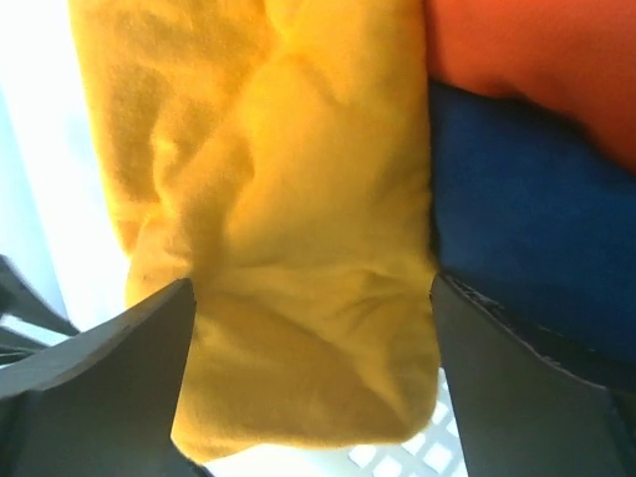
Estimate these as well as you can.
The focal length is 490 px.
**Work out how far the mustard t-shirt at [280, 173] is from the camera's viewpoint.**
0.131 meters.

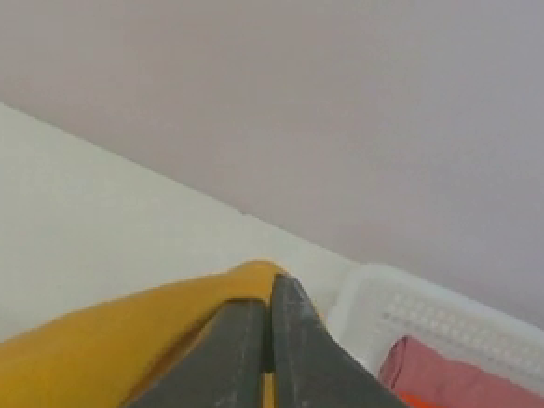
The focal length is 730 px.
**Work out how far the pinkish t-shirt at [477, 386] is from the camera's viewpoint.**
0.634 meters.

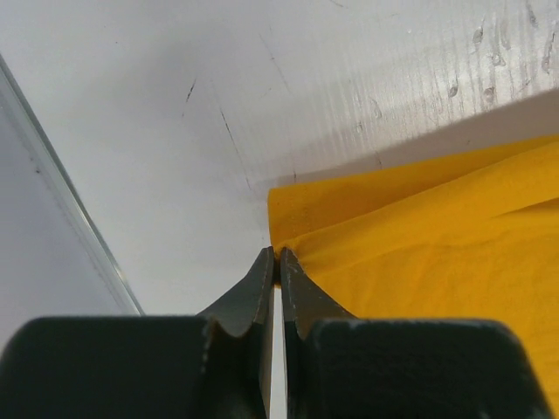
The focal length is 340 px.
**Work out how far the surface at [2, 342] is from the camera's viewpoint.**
0.234 meters.

